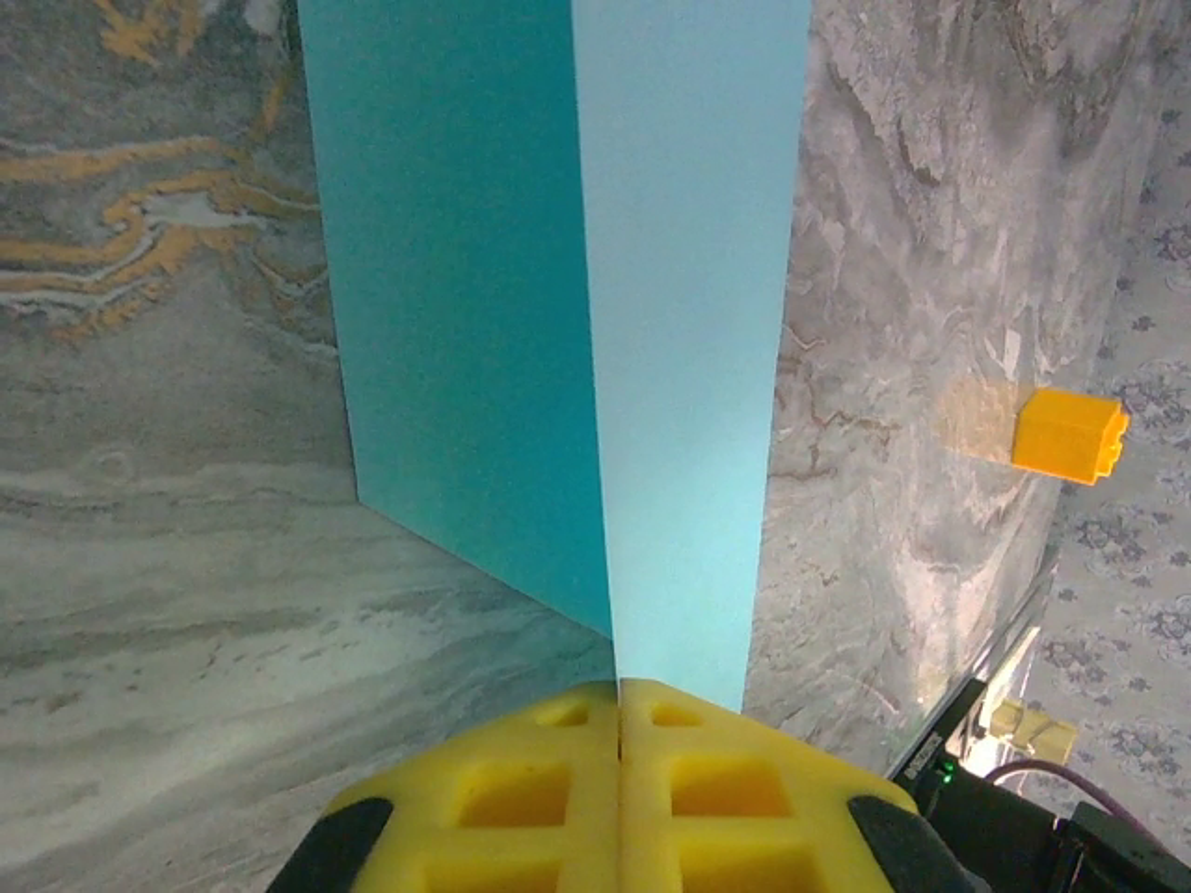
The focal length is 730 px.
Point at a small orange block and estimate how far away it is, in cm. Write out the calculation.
Location: (1069, 432)
Edge pixels: (1059, 476), (1079, 395)
Size in pixels = sqrt((1079 - 1059)^2 + (476 - 395)^2) = 83 px
Physical size: about 4.3 cm
Distance from the camera = focal length * physical size / size in pixels = 730 * 4.3 / 83 = 37.8 cm
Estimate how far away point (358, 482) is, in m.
0.10
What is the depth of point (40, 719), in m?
0.08
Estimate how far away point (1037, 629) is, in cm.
62.1
